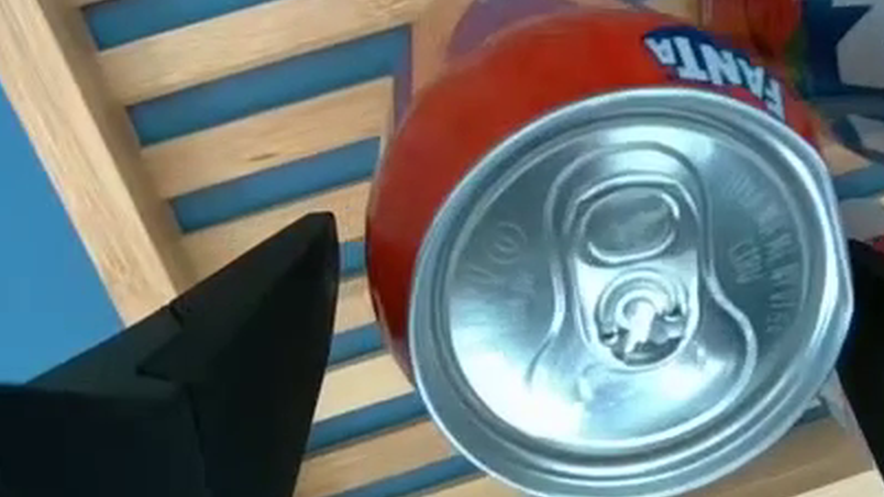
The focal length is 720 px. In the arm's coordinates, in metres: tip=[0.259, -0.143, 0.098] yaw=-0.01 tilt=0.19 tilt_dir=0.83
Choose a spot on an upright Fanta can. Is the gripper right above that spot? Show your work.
Upright Fanta can: at (612, 297)
Spot straight below the gripper: (594, 271)
Offset right in the image: about -0.004 m
Offset up in the image: about 0.007 m (as if seen from straight overhead; perspective puts the point's pixel below the landing spot)
Image right, in the arm's axes = (cos(yaw), sin(yaw)) = (cos(-0.01), sin(-0.01)) = (1.000, -0.010)
Image up, in the arm's axes = (-sin(yaw), cos(yaw)) = (0.010, 1.000)
Move = offset right * image right + offset up * image up = -0.004 * (1.000, -0.010) + 0.007 * (0.010, 1.000) = (-0.004, 0.007) m
Goal = tip + move = (0.259, -0.143) + (-0.004, 0.007) = (0.255, -0.136) m
Length of the move = sqrt((-0.004)^2 + 0.007^2) = 0.008 m
Lined up (within 0.02 m)? 0.008 < 0.02, so yes
